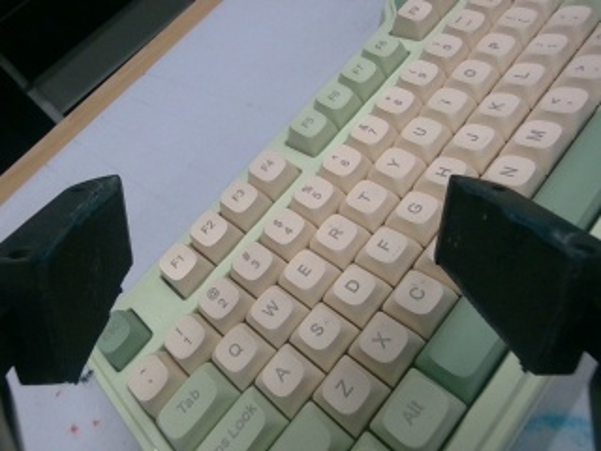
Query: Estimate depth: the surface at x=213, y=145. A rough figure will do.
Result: 0.27 meters.
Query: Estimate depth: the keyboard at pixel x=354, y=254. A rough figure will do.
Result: 0.15 meters.
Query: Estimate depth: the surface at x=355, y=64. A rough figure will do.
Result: 0.20 meters.
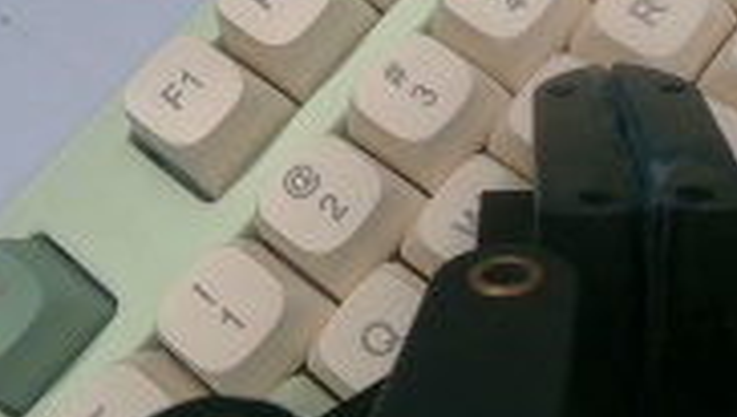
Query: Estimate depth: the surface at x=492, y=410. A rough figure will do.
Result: 0.06 meters.
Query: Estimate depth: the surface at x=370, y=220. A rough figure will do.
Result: 0.12 meters.
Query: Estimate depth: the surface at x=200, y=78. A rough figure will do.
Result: 0.13 meters.
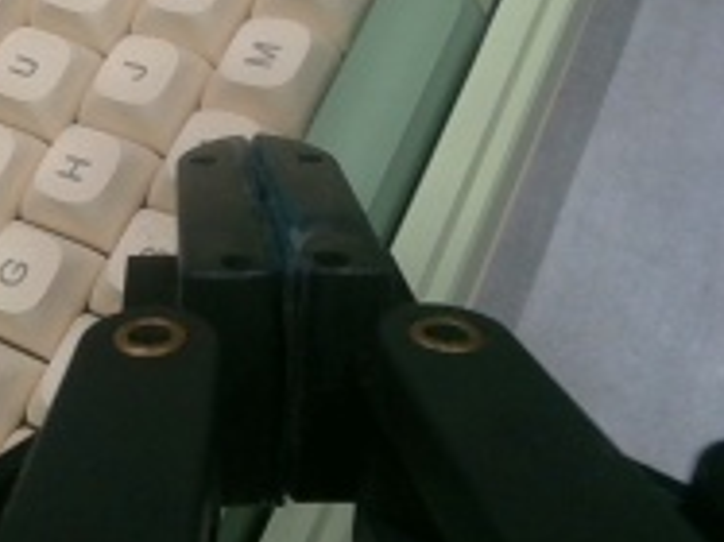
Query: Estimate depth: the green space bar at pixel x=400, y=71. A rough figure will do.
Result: 0.13 meters.
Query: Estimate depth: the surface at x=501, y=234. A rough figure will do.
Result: 0.14 meters.
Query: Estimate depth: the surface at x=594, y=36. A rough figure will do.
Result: 0.16 meters.
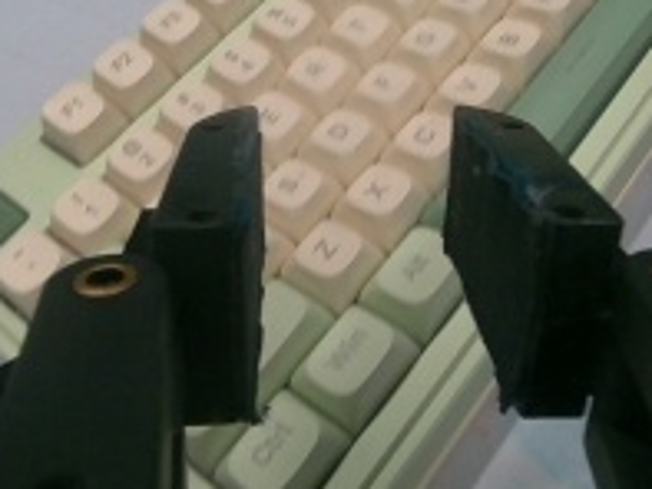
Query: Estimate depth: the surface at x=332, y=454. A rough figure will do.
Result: 0.14 meters.
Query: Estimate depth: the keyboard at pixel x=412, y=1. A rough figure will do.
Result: 0.20 meters.
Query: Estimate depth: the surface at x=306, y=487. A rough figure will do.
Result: 0.14 meters.
